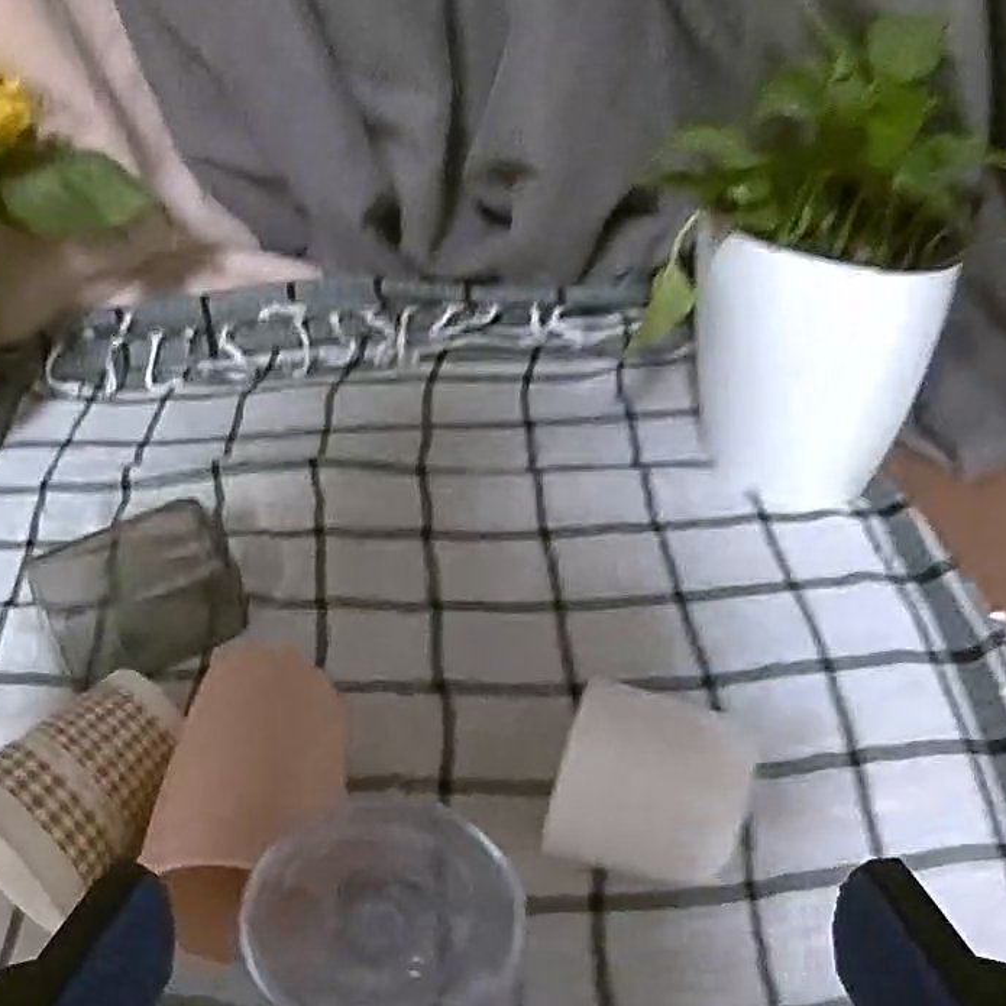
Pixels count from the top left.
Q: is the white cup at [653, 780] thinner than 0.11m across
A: Yes.
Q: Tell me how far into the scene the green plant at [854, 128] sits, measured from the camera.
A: Approximately 0.321m.
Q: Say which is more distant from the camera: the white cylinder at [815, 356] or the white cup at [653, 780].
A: The white cylinder.
